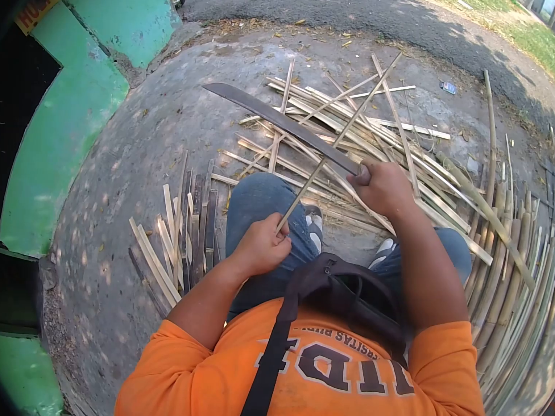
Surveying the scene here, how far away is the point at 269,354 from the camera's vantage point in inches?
8.36

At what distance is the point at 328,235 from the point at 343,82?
788mm

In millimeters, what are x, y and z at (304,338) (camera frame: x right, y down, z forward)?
(35, 184, 274)

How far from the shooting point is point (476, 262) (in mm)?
613

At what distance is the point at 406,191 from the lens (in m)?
0.33

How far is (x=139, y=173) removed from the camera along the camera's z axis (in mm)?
986

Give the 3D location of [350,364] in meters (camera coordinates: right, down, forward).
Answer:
(0.092, 0.211, 0.232)

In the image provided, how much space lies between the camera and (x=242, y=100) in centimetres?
31.5

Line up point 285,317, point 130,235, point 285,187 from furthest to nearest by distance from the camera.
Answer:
point 130,235, point 285,187, point 285,317

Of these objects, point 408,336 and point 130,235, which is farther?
point 130,235

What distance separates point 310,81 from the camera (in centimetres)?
102.7

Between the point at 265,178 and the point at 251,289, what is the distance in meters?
0.22

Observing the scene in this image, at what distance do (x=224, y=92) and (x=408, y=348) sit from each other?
0.54 metres

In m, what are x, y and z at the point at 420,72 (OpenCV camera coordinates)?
(0.813, -0.808, 0.925)

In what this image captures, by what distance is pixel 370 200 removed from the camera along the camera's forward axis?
35.5 cm

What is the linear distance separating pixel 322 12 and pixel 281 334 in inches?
73.38

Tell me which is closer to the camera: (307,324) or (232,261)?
(307,324)

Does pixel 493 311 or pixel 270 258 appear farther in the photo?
pixel 493 311

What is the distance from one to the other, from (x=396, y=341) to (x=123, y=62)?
2172 mm

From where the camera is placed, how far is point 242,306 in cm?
43.2

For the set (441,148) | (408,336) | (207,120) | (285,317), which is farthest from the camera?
(207,120)

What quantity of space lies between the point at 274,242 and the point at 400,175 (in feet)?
0.82

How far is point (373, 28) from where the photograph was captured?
1041 millimetres
